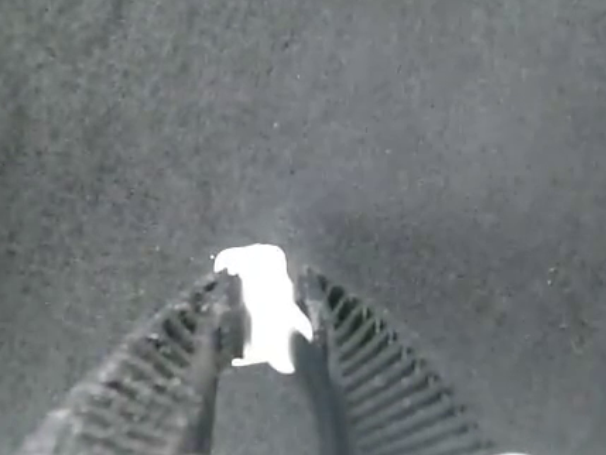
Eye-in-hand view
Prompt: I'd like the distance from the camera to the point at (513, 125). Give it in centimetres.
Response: ~17.8 cm

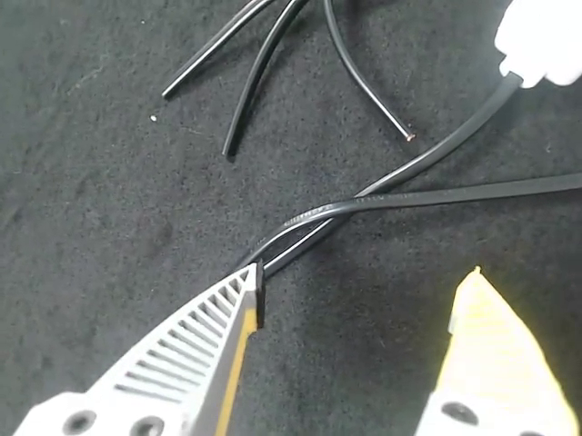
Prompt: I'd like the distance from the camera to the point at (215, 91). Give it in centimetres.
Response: ~15.8 cm

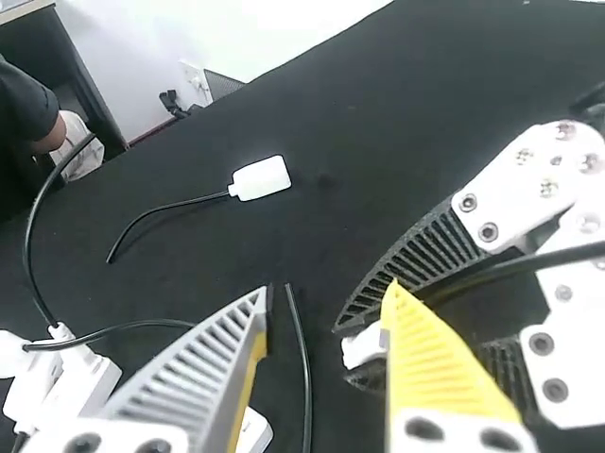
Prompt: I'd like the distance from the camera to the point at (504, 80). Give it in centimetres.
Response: ~44.8 cm

